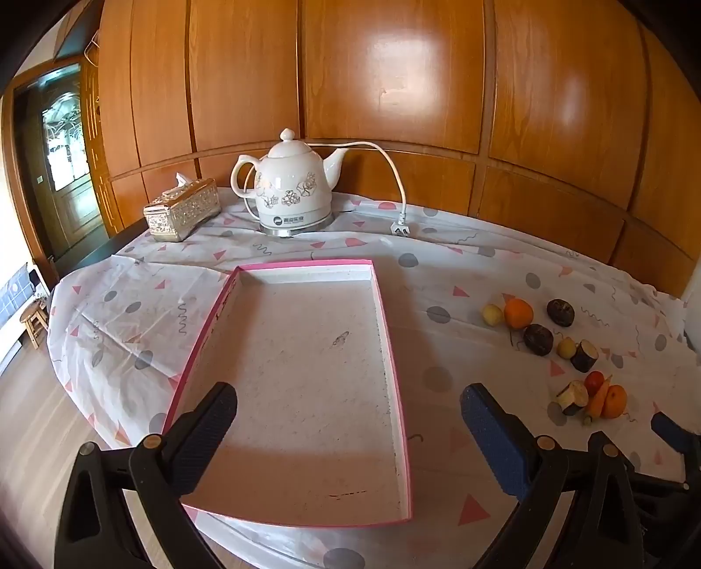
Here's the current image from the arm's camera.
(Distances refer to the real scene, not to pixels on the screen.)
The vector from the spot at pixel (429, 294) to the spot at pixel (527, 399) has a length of 179 millimetres.
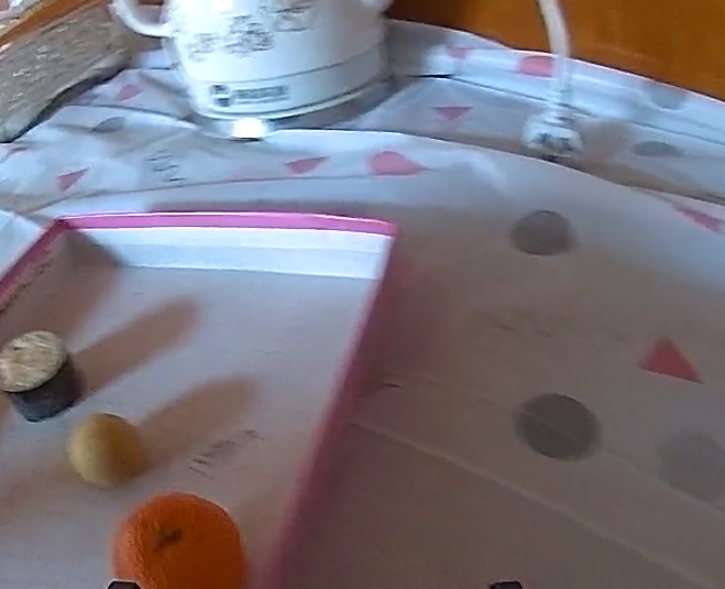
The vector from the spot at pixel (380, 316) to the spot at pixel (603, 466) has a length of 101 millimetres.
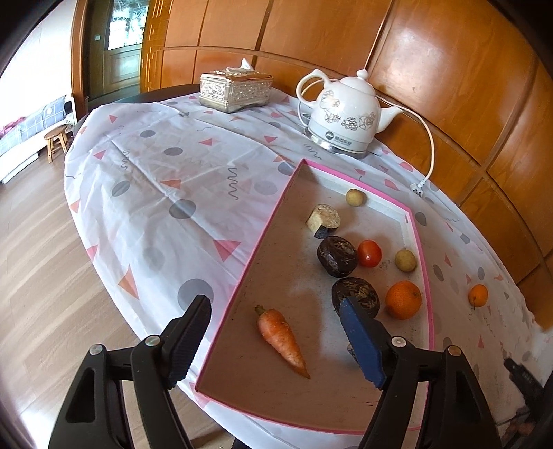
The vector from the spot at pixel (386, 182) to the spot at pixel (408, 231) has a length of 118 millimetres.
